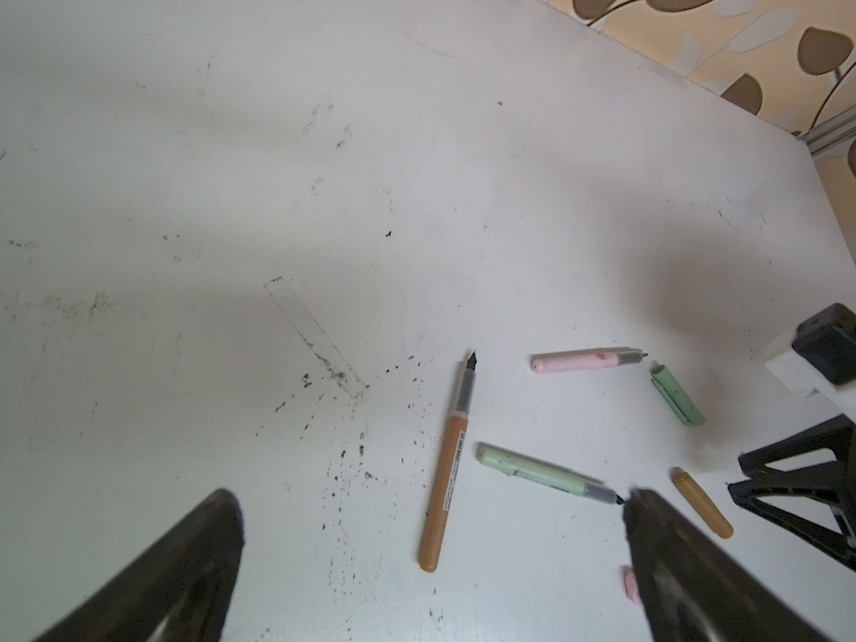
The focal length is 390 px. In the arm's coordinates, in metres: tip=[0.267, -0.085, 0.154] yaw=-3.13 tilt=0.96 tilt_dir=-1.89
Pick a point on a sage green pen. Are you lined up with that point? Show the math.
Sage green pen: at (513, 464)
Spot straight below the gripper: (319, 496)
Gap right in the image ≈ 0.121 m
Gap up in the image ≈ 0.016 m
Image right, in the arm's axes = (cos(yaw), sin(yaw)) = (cos(-3.13), sin(-3.13)) = (-1.000, -0.012)
Image up, in the arm's axes = (-sin(yaw), cos(yaw)) = (0.012, -1.000)
Move = gap right × image right + gap up × image up = 0.121 × (-1.000, -0.012) + 0.016 × (0.012, -1.000) = (-0.121, -0.017) m
New position = tip + move = (0.267, -0.085) + (-0.121, -0.017) = (0.146, -0.102) m
Length of the move = √((-0.121)² + (-0.017)²) = 0.122 m
Lined up (within 0.02 m)? 0.122 ≥ 0.02, so no
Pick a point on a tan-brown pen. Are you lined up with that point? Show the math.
Tan-brown pen: at (458, 420)
Spot straight below the gripper: (319, 496)
Gap right in the image ≈ 0.080 m
Gap up in the image ≈ 0.039 m
Image right, in the arm's axes = (cos(yaw), sin(yaw)) = (cos(-3.13), sin(-3.13)) = (-1.000, -0.012)
Image up, in the arm's axes = (-sin(yaw), cos(yaw)) = (0.012, -1.000)
Move = gap right × image right + gap up × image up = 0.080 × (-1.000, -0.012) + 0.039 × (0.012, -1.000) = (-0.080, -0.040) m
New position = tip + move = (0.267, -0.085) + (-0.080, -0.040) = (0.187, -0.125) m
Length of the move = √((-0.080)² + (-0.040)²) = 0.089 m
Lined up (within 0.02 m)? 0.089 ≥ 0.02, so no
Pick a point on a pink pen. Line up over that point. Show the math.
Pink pen: at (615, 356)
Spot straight below the gripper: (319, 496)
Gap right in the image ≈ 0.222 m
Gap up in the image ≈ 0.090 m
Image right, in the arm's axes = (cos(yaw), sin(yaw)) = (cos(-3.13), sin(-3.13)) = (-1.000, -0.012)
Image up, in the arm's axes = (-sin(yaw), cos(yaw)) = (0.012, -1.000)
Move = gap right × image right + gap up × image up = 0.222 × (-1.000, -0.012) + 0.090 × (0.012, -1.000) = (-0.221, -0.093) m
New position = tip + move = (0.267, -0.085) + (-0.221, -0.093) = (0.046, -0.178) m
Length of the move = √((-0.221)² + (-0.093)²) = 0.240 m
Already lined up (within 0.02 m)? 0.240 ≥ 0.02, so no
